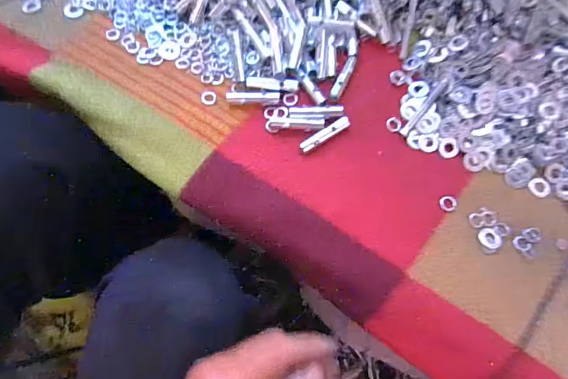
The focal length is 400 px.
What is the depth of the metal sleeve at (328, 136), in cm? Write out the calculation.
Endpoints: (300, 150), (349, 119)
Real size: about 4.6 cm
Size in the image = sqrt((349 - 300)^2 + (150 - 119)^2) = 58 px
Depth = focal length * real size / size in the image = 400 * 4.6 / 58 = 31.7 cm
